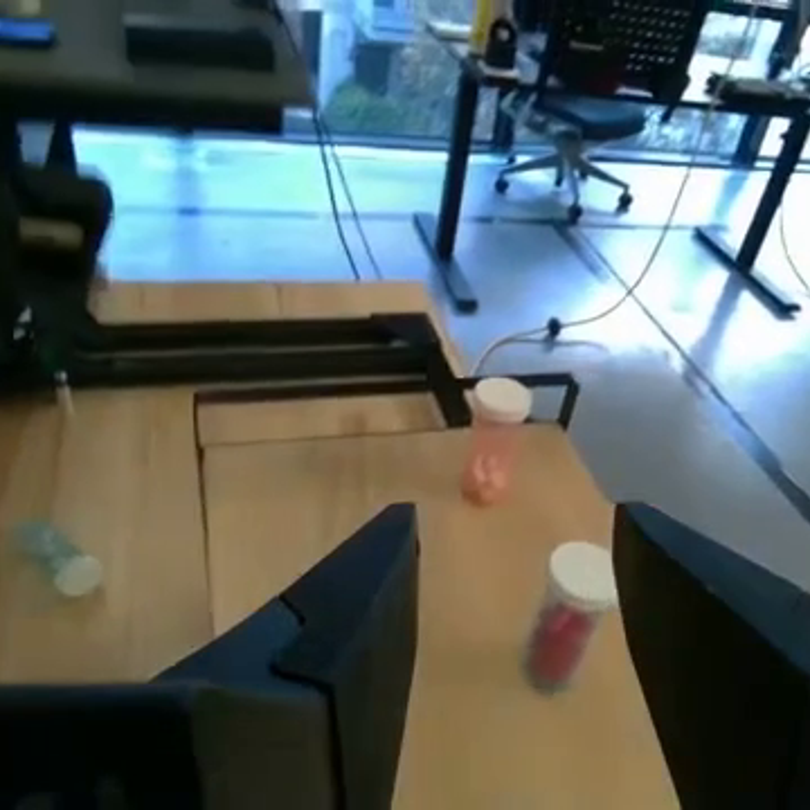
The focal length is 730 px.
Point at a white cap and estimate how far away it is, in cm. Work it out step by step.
Pixel: (583, 574)
Opposite edges: (583, 543), (583, 608)
Span in the image = 608 - 543 = 65 px
Physical span ≈ 2.4 cm
Depth = focal length * physical span / span in the image = 730 * 2.4 / 65 = 27.0 cm
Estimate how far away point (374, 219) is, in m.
2.957
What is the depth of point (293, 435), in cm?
59.8
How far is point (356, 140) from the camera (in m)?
3.555
